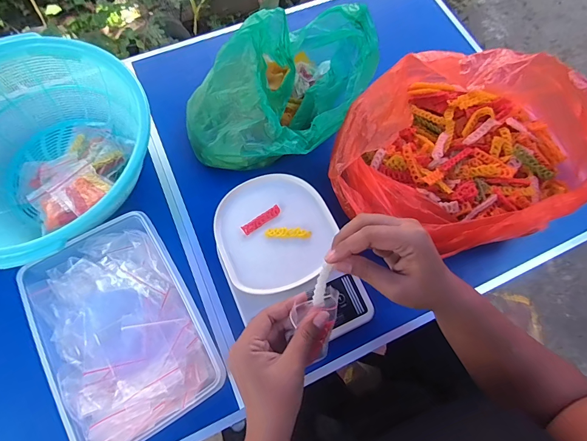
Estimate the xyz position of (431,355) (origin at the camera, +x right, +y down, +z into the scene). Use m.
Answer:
(0.216, 0.210, 0.523)

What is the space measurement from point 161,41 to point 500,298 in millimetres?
1354

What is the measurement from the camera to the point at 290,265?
442 millimetres

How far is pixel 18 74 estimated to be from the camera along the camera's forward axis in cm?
50.1

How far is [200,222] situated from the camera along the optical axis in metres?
0.50

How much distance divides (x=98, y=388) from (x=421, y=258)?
36.4 centimetres

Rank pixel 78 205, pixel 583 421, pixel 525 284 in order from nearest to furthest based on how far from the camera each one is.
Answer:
pixel 583 421
pixel 78 205
pixel 525 284

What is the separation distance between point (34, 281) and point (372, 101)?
0.45 m

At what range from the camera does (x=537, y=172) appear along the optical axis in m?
0.44

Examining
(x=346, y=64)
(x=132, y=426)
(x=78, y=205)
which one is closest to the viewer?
(x=132, y=426)

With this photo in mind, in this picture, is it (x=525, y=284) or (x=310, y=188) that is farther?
(x=525, y=284)

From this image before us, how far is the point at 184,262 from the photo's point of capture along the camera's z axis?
46.9cm

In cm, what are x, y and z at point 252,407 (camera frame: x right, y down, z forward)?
(-3.6, 16.6, 30.3)

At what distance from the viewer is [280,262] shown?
44.2cm

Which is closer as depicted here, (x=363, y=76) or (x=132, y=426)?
(x=132, y=426)

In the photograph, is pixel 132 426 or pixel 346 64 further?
pixel 346 64

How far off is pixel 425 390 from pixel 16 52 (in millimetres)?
750

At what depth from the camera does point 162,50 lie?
602 mm

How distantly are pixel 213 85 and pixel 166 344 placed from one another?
35.2cm

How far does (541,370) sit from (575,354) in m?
1.01

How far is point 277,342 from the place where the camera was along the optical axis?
335 mm

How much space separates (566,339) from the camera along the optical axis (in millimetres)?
1059

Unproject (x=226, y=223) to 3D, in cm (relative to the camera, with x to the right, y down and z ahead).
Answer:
(-8.7, 0.3, 44.4)
